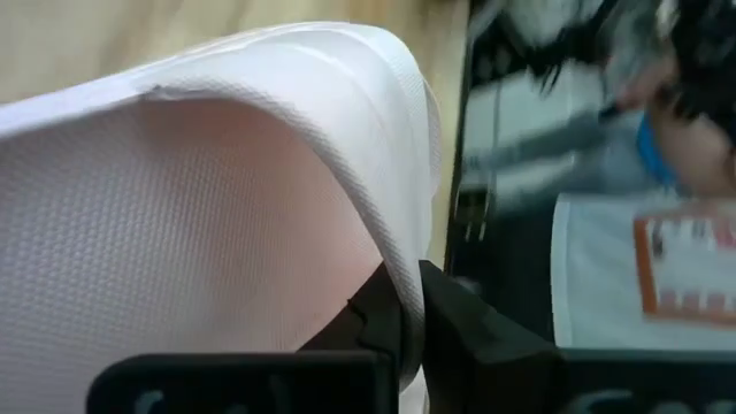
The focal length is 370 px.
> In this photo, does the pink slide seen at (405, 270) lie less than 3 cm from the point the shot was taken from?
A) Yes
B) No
B) No
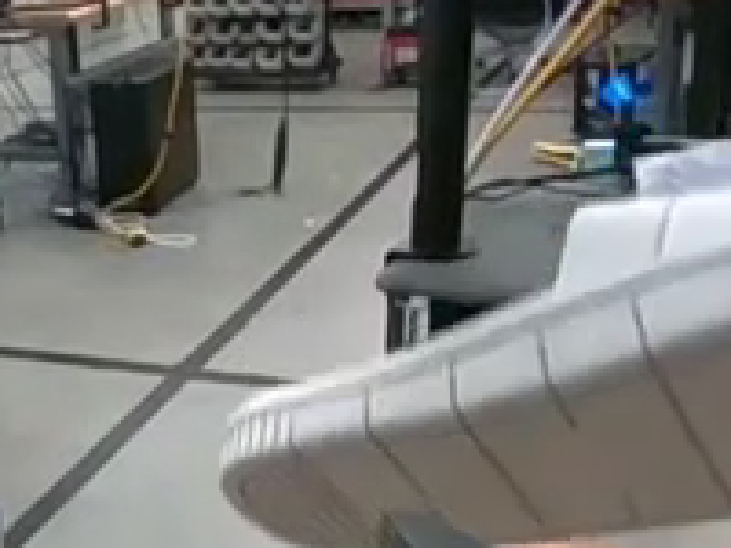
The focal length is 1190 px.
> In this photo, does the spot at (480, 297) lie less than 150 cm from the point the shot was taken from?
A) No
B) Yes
B) Yes
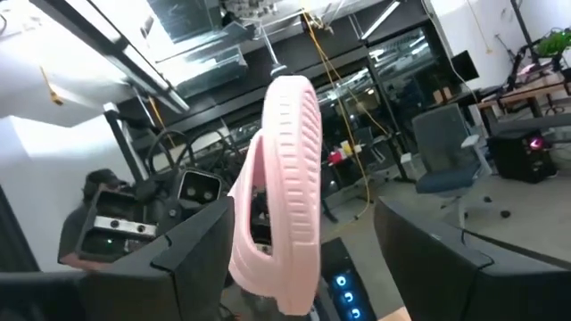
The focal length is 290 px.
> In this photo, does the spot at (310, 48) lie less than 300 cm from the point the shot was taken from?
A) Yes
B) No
B) No
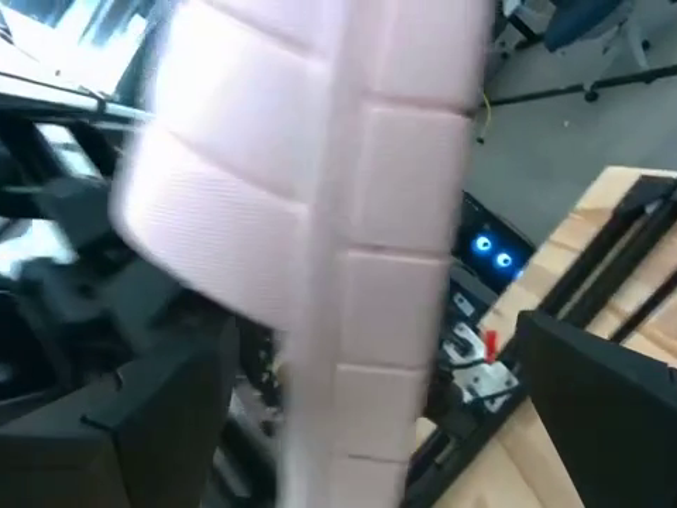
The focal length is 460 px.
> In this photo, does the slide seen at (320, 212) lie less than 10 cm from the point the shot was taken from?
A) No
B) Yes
B) Yes
